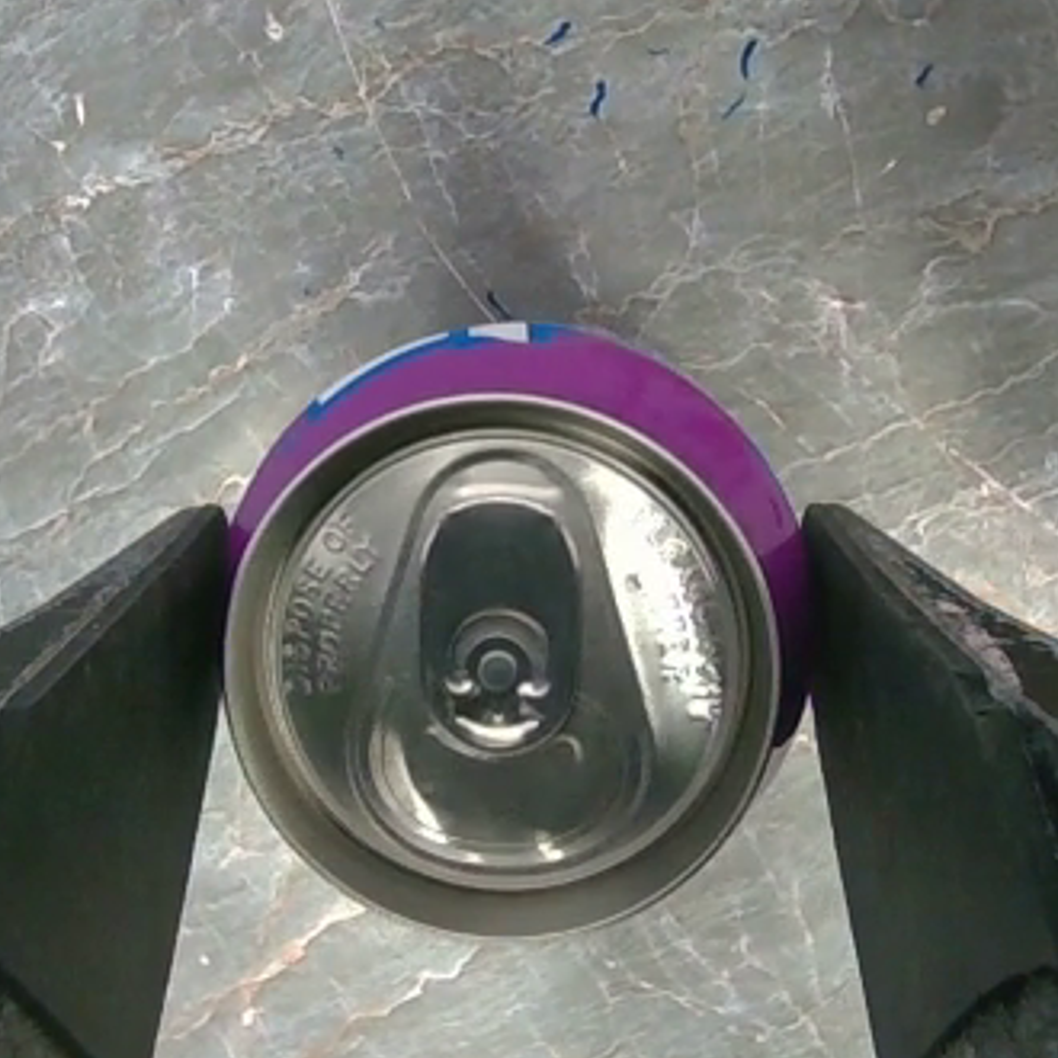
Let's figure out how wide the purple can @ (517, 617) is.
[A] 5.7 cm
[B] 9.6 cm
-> [A] 5.7 cm
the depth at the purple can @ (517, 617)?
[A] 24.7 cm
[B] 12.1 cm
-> [B] 12.1 cm
